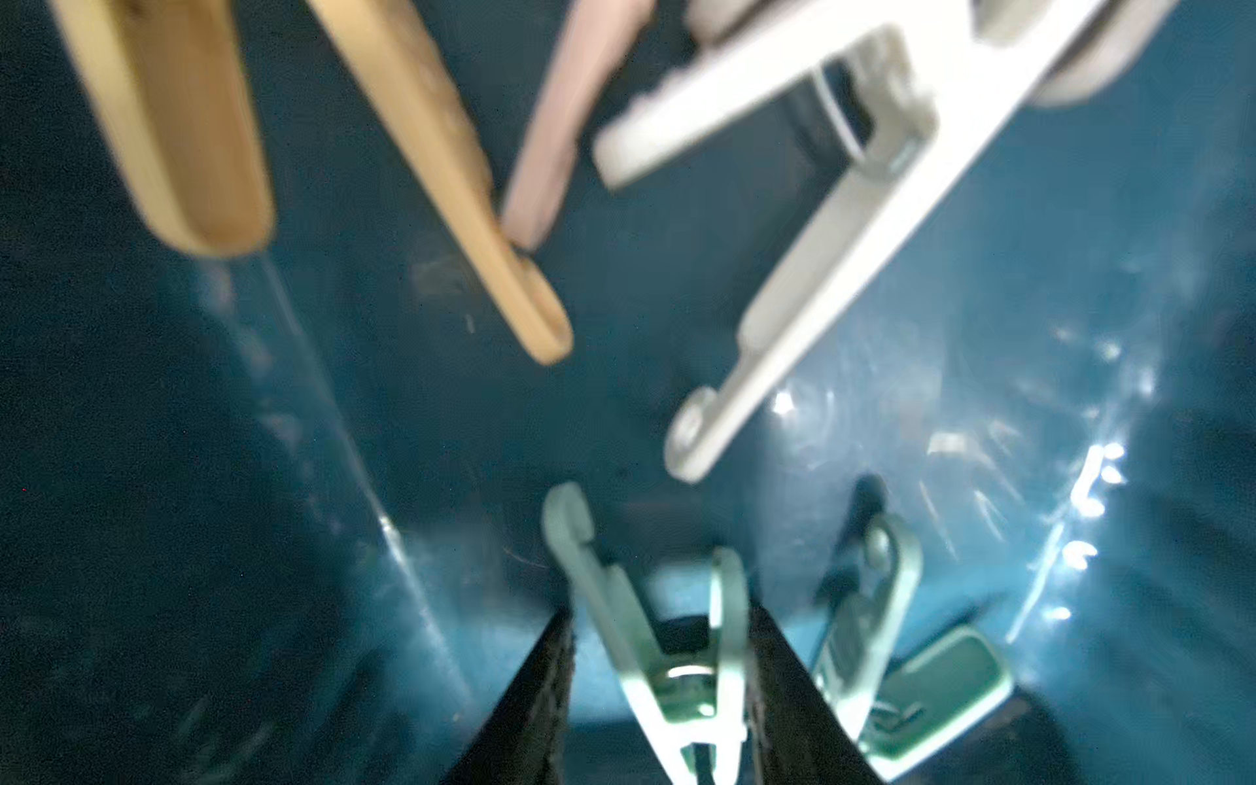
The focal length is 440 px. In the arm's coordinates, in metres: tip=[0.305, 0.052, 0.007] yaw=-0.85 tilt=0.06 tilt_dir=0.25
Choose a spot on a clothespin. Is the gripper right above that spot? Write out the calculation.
Clothespin: at (685, 679)
Going straight down, the gripper lands at: (650, 634)
Gap right in the picture ≈ 0.007 m
Gap up in the picture ≈ -0.003 m
Picture right, in the arm's axes = (cos(yaw), sin(yaw)) = (cos(-0.85), sin(-0.85)) = (0.660, -0.751)
Picture up, in the arm's axes = (-sin(yaw), cos(yaw)) = (0.751, 0.660)
Move = gap right * picture right + gap up * picture up = 0.007 * (0.660, -0.751) + (-0.003) * (0.751, 0.660) = (0.002, -0.007) m
Goal = tip + move = (0.305, 0.052) + (0.002, -0.007) = (0.307, 0.045) m
Length of the move = sqrt(0.002^2 + (-0.007)^2) = 0.007 m
Lined up (within 0.02 m)? 0.007 < 0.02, so yes
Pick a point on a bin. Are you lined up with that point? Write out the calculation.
Bin: at (203, 543)
Going straight down, the gripper lands at: (650, 634)
Gap right in the picture ≈ -0.060 m
Gap up in the picture ≈ 0.042 m
Picture right, in the arm's axes = (cos(yaw), sin(yaw)) = (cos(-0.85), sin(-0.85)) = (0.660, -0.751)
Picture up, in the arm's axes = (-sin(yaw), cos(yaw)) = (0.751, 0.660)
Move = gap right * picture right + gap up * picture up = -0.060 * (0.660, -0.751) + 0.042 * (0.751, 0.660) = (-0.008, 0.073) m
Goal = tip + move = (0.305, 0.052) + (-0.008, 0.073) = (0.297, 0.125) m
Length of the move = sqrt((-0.008)^2 + 0.073^2) = 0.073 m
Lined up (within 0.02 m)? 0.073 >= 0.02, so no
